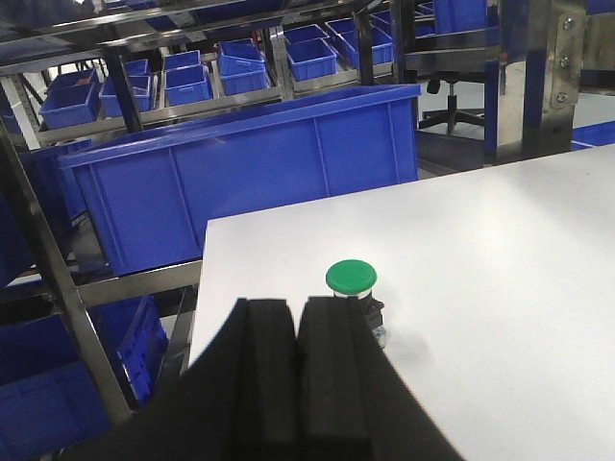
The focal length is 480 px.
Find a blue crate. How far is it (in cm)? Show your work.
Position in the image: (336, 143)
Edges: (89, 212), (413, 140)
Span in pixels = √((413 - 89)² + (212 - 140)²) = 332 px
Real span ≈ 44.0 cm
Depth = focal length · real span / span in pixels = 480 · 44.0 / 332 = 63.6 cm
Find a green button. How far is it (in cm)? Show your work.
Position in the image: (351, 278)
Edges: (326, 277), (376, 277)
Span in pixels = 376 - 326 = 50 px
Real span ≈ 3.6 cm
Depth = focal length · real span / span in pixels = 480 · 3.6 / 50 = 34.6 cm
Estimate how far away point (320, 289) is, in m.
0.446
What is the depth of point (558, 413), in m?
0.288
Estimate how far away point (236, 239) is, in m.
0.566
